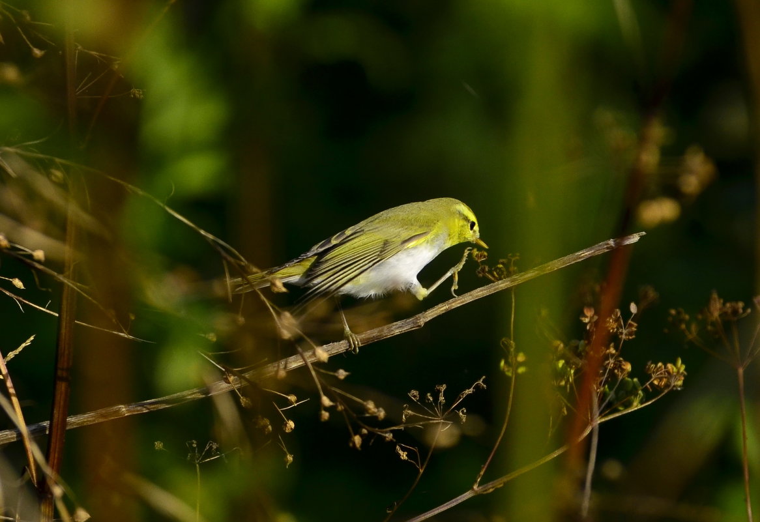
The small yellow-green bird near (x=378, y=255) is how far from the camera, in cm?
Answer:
Approx. 50.0 centimetres.
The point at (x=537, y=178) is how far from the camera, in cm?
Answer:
Approx. 24.7 centimetres.
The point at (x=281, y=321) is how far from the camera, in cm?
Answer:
Approx. 29.8 centimetres.
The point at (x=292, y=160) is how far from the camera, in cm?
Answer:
Approx. 58.9 centimetres.
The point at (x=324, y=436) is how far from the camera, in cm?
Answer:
Approx. 58.1 centimetres.
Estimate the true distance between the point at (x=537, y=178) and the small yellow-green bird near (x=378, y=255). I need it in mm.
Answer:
Approx. 255 millimetres.
